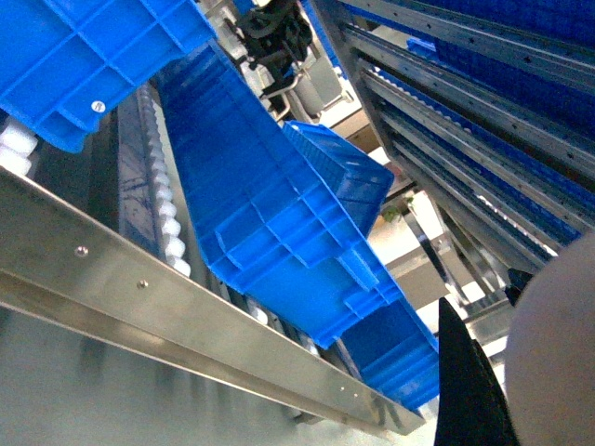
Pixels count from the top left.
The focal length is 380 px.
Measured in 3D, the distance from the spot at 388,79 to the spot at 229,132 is 52 centimeters.
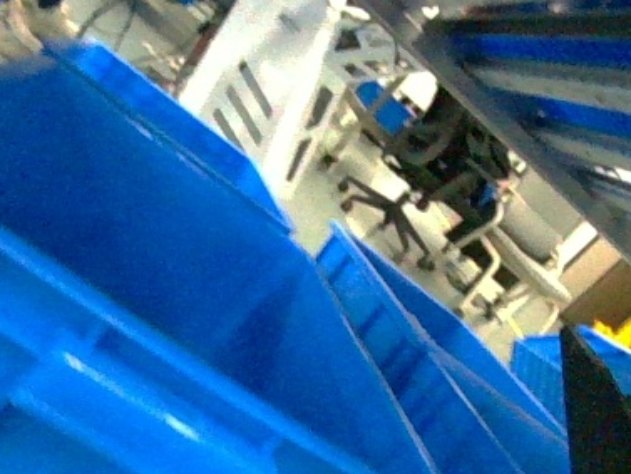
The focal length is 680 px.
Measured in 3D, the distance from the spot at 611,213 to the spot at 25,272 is 94 centimeters.
